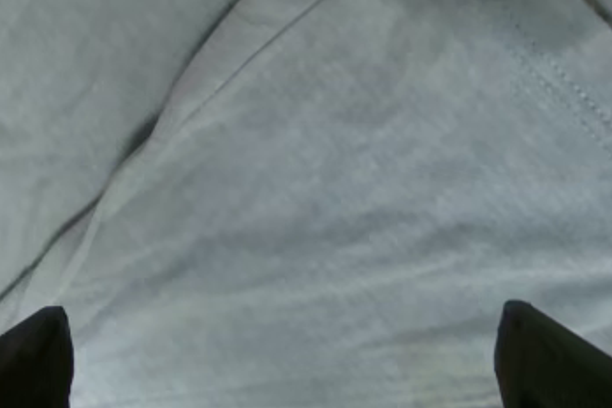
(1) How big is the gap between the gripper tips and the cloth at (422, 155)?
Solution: 0.101 m
